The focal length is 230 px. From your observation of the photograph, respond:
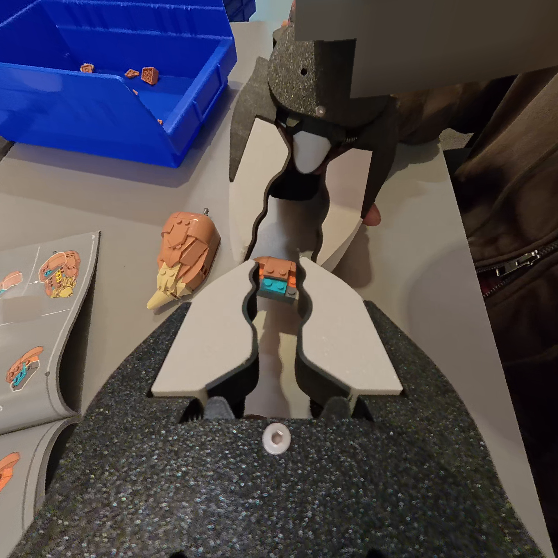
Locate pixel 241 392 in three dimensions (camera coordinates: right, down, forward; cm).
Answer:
(-1.2, 3.6, 7.4)

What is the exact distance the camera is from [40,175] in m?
0.298

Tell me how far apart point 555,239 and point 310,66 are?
0.208m

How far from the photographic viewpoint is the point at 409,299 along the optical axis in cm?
20.9

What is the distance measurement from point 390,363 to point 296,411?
0.133 metres

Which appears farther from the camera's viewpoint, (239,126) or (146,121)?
(146,121)

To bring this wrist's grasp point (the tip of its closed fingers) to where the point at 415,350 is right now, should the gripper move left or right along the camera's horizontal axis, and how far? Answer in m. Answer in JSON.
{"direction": "right", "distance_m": 0.044}

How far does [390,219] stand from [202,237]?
0.191 metres

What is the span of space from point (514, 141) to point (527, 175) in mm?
42

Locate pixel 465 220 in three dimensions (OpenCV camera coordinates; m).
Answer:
(0.210, -0.066, 0.263)

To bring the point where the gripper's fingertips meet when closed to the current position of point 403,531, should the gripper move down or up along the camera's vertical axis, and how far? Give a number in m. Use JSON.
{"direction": "down", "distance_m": 0.051}

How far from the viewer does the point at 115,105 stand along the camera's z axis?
220 millimetres

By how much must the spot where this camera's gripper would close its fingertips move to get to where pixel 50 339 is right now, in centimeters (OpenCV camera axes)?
(-18.1, 5.8, 4.2)

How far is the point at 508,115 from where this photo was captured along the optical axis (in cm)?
23.4

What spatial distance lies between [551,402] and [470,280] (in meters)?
0.100

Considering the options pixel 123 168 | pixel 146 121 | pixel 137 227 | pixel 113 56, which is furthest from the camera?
pixel 113 56

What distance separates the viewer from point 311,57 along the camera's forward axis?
13.3 centimetres

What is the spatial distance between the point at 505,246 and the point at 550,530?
0.774ft

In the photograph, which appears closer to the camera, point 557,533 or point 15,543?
point 15,543

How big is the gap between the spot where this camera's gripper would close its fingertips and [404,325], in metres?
0.132

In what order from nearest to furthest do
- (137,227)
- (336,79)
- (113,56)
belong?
(336,79), (137,227), (113,56)

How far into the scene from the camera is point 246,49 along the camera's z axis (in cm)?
39.9

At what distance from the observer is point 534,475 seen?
18.5cm

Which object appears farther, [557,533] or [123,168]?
[123,168]

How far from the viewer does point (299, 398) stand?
0.182m

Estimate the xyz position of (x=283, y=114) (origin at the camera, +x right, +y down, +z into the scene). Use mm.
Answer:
(3, -105, 148)

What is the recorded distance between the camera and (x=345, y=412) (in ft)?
0.188
